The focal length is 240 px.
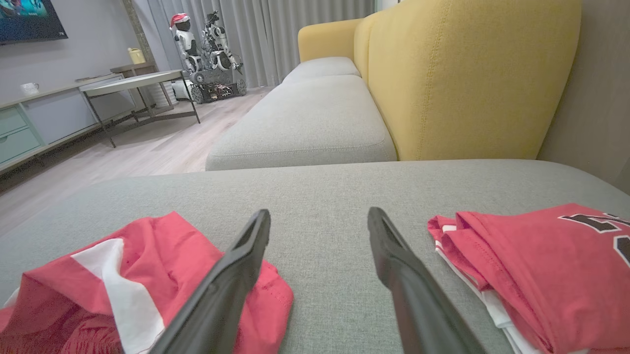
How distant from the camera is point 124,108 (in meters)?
2.409

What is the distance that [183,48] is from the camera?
10.329 ft

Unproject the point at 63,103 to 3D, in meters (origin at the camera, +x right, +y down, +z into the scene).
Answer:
(-2.041, -0.754, 1.859)

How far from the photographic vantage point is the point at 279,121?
773 millimetres

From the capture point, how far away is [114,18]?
8.544 ft

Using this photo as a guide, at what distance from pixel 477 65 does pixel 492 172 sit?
226 mm

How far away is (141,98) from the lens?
8.181 feet

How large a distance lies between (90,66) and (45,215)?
9.655ft

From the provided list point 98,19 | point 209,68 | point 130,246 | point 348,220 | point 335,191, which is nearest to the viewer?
point 130,246

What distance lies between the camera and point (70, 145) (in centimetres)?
222.2

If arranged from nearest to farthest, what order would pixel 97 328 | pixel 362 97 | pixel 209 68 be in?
pixel 97 328, pixel 362 97, pixel 209 68

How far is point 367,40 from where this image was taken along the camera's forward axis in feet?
4.791

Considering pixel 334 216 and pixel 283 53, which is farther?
pixel 283 53

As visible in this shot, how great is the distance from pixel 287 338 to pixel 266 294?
0.042 meters

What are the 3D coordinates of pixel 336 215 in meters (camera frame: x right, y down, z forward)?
(0.029, 0.025, 0.327)

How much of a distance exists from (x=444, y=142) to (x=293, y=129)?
40.9 cm

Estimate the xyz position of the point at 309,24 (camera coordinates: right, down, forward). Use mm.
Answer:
(-83, -2319, 3215)

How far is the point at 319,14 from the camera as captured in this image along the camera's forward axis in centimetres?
314.6

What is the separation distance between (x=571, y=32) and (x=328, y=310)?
65.4 cm

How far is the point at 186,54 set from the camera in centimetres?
317.1

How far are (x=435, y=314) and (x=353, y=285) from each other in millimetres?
189

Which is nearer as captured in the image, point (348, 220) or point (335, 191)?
point (348, 220)

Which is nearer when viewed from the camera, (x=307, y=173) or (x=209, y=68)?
(x=307, y=173)
